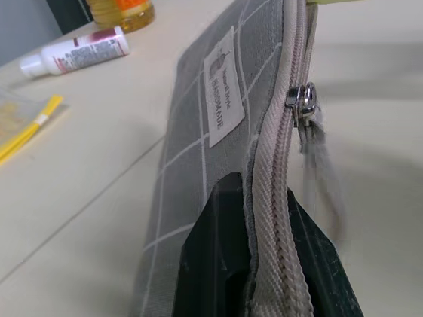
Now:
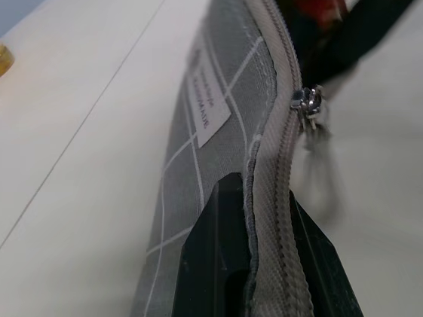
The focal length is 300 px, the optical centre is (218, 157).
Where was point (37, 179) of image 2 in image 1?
[160, 129]
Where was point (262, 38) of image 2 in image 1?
moved
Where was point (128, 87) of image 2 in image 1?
hidden
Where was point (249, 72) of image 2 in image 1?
moved
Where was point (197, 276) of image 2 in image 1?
on the gripper
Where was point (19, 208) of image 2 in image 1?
[140, 148]
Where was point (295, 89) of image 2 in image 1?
on the gripper
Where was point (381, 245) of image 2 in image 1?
out of view
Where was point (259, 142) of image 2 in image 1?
moved
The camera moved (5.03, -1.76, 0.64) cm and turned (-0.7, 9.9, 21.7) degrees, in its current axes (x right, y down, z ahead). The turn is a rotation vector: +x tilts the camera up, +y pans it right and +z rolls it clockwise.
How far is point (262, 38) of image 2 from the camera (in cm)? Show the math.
Same point in image 1: it moved, so can't triangulate
Estimated depth ~ 8.8 cm
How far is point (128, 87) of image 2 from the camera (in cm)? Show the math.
Same point in image 1: hidden, so can't triangulate
Estimated depth ~ 29.4 cm
